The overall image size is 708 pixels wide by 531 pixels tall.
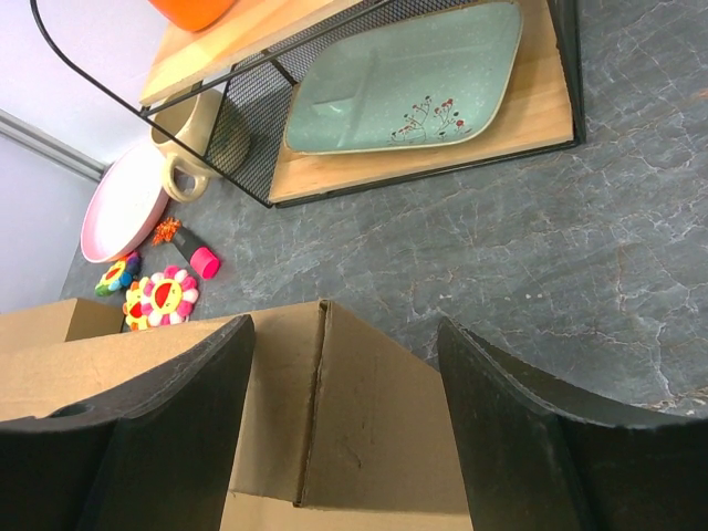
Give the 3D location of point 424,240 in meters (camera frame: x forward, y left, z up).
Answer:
(0.342, -0.057, 0.021)

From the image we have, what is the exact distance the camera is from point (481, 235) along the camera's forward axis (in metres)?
0.317

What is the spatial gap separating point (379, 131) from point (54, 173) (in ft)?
2.204

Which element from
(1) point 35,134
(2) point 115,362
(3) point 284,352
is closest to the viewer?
(3) point 284,352

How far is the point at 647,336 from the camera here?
23.9cm

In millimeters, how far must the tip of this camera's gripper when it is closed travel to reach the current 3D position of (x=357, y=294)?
210

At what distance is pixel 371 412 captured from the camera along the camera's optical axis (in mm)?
151

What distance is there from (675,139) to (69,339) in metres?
0.590

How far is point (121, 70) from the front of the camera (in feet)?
1.901

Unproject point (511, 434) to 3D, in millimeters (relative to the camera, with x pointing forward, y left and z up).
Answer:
(83, -31, -32)

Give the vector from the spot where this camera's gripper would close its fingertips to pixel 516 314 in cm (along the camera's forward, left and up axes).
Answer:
(13.4, -10.9, -1.1)

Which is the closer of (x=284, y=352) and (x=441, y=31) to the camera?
(x=284, y=352)

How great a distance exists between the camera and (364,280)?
361 mm

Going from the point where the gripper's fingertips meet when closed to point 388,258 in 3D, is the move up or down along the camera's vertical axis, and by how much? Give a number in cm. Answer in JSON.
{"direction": "up", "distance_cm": 2.8}

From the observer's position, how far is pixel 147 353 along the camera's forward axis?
185 mm

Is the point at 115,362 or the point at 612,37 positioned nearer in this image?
the point at 115,362

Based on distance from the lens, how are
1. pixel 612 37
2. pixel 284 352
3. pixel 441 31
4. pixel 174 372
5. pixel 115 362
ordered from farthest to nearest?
1. pixel 441 31
2. pixel 612 37
3. pixel 115 362
4. pixel 284 352
5. pixel 174 372

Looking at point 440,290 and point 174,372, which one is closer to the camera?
point 174,372

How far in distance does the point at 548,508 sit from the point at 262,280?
0.380m

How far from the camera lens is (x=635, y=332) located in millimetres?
243

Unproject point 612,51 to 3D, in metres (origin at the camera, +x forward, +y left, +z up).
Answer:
(0.311, -0.189, 0.157)

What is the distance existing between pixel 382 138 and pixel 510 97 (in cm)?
10.5

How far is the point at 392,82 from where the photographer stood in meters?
0.389

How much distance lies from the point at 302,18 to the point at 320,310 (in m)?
0.186

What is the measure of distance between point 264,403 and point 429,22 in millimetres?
357

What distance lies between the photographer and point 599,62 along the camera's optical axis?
1.030 feet

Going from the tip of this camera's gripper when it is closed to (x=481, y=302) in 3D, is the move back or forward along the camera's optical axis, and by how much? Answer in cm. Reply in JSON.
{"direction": "forward", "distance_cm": 15.0}
